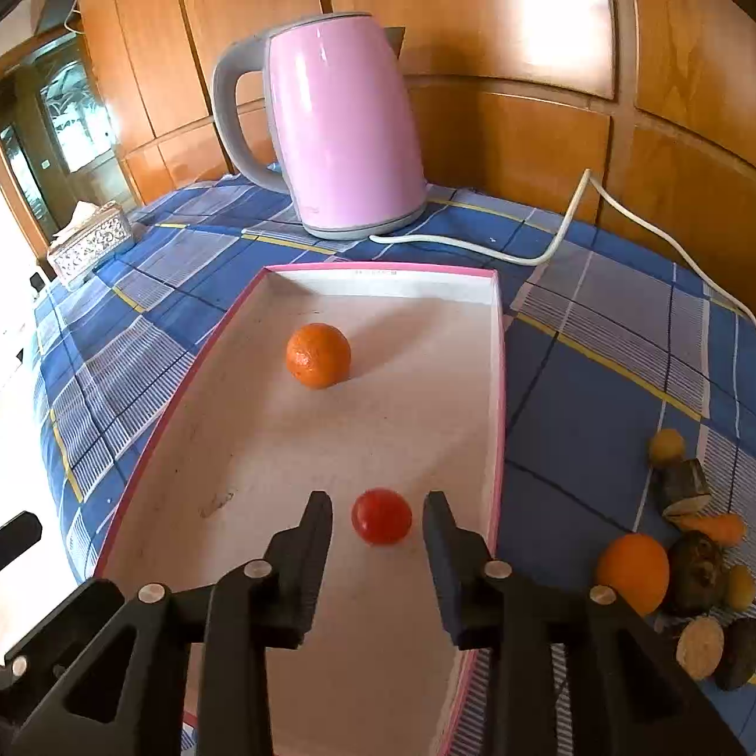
If every pixel's x were replaced by width minus x, which side would the tray seen at <495, 373> land on, right or left?
=> Left.
If the image were mirrored left to right before planning, on which side, right or left, would the tray seen at <495, 373> appear?
=> Left.
